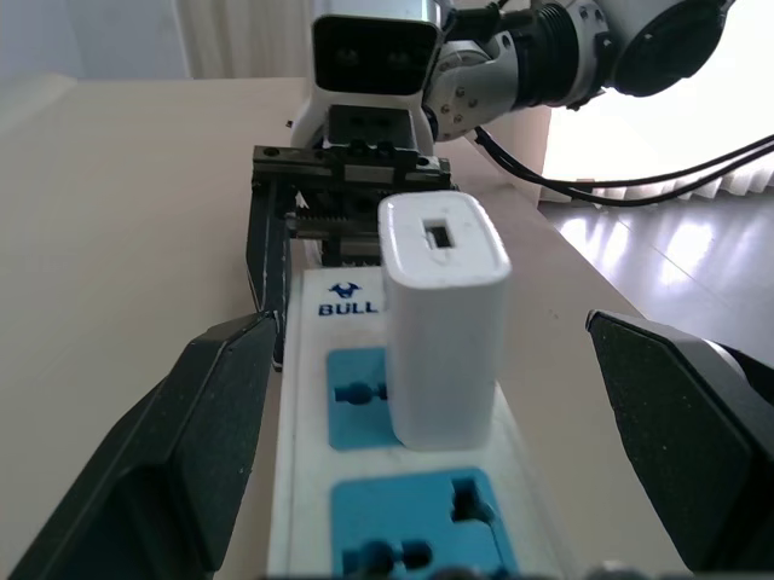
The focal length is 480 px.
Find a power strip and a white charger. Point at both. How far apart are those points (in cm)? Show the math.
Power strip: pixel (399, 515), depth ≈ 9.2 cm
White charger: pixel (440, 332), depth ≈ 9.2 cm
Offset in the image plane ≈ 3.6 cm
Depth offset = 9.2 - 9.2 = 0.0 cm
Distance = √(offset in the image plane² + depth offset²) = √(3.6² + 0.0²) = 3.6 cm
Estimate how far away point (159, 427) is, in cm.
6.2
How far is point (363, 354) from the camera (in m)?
0.125
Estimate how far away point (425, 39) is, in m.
0.159
